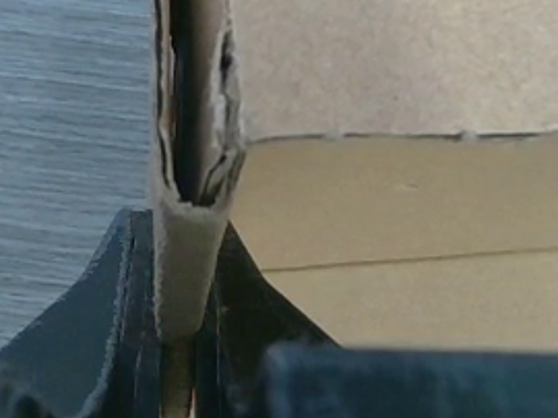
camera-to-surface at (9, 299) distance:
235 millimetres
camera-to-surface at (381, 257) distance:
251 millimetres
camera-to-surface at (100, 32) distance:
259 millimetres
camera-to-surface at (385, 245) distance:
244 millimetres
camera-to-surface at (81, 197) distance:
246 millimetres
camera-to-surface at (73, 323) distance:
91 millimetres
